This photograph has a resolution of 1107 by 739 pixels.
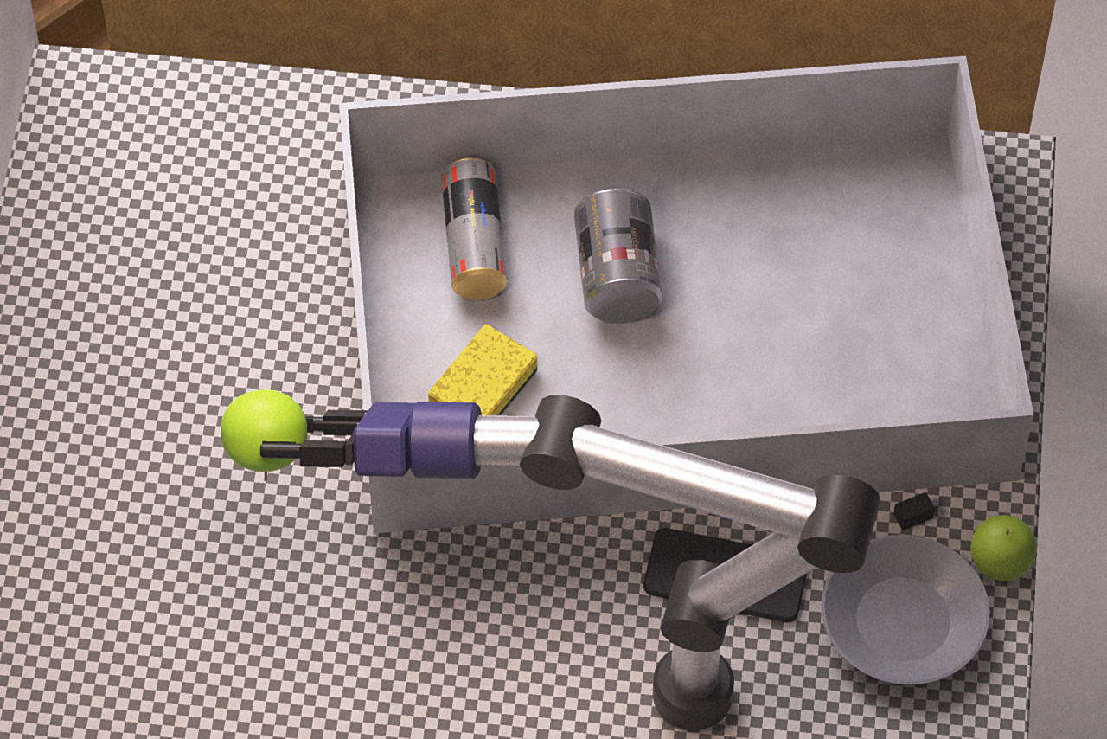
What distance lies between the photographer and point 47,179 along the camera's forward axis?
3.59 metres

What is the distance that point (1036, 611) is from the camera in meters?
4.16

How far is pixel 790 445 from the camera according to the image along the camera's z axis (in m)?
3.33

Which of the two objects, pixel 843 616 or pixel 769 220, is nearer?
pixel 843 616

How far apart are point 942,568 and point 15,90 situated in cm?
102.0

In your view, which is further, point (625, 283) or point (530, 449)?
point (625, 283)

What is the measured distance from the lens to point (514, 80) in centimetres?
417.1

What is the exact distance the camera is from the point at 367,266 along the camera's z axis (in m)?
3.54

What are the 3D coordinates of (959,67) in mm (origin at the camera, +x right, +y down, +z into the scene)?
(388, -289, 3524)

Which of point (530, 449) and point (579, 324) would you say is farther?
point (579, 324)

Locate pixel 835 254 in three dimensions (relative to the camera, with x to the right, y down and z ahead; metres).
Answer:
(0.271, -0.110, 3.549)

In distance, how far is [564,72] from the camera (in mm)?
4146

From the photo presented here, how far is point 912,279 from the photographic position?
11.596ft

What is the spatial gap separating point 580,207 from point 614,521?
0.32 metres

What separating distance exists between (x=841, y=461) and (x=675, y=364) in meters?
0.21

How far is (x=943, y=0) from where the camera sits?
3959 mm

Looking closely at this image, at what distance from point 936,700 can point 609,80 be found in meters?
1.08
